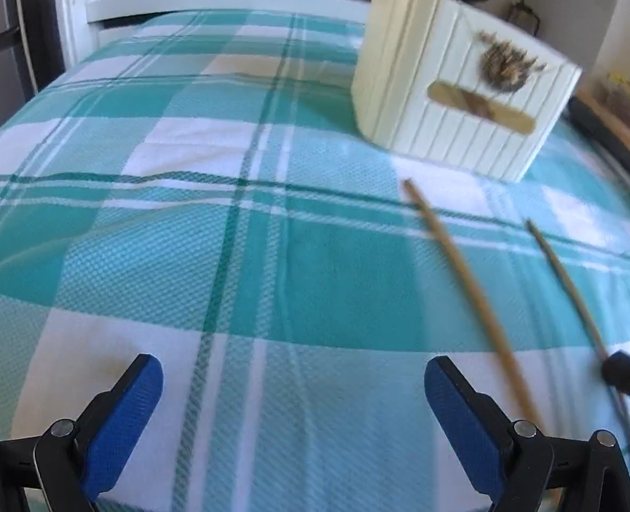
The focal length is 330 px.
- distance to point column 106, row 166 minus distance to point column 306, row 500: 8.6 centimetres.
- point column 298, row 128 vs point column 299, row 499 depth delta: 14.2 centimetres.
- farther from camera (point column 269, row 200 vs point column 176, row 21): Point column 176, row 21.
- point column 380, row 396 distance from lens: 12.4 centimetres.
